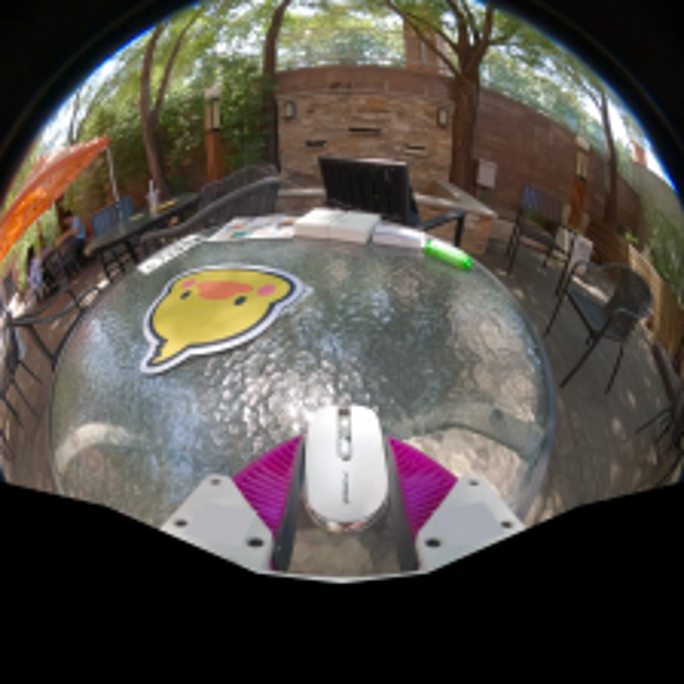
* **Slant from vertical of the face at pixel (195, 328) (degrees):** 89
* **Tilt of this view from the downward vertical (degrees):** 47
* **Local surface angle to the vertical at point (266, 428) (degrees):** 90
